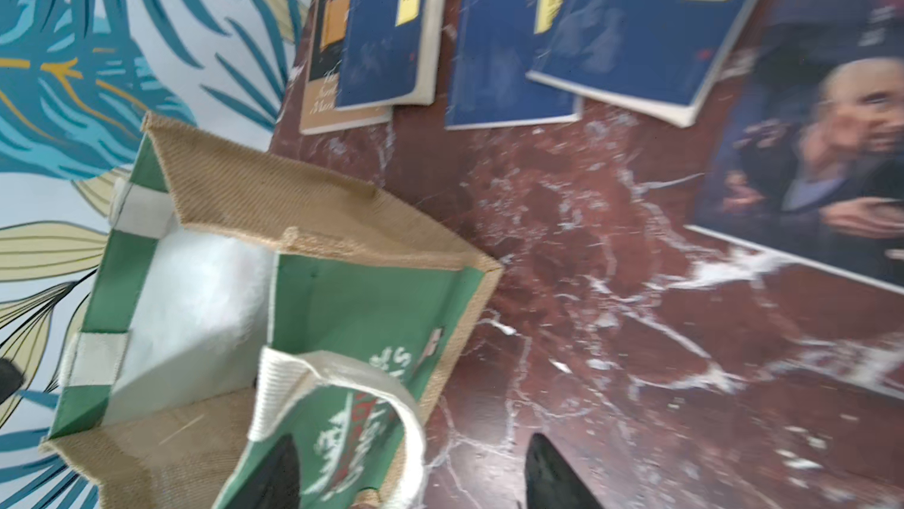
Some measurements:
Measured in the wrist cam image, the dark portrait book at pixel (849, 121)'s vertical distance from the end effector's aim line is 1.2 in up.
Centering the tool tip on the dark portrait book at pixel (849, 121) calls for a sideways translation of 10.5 in right.
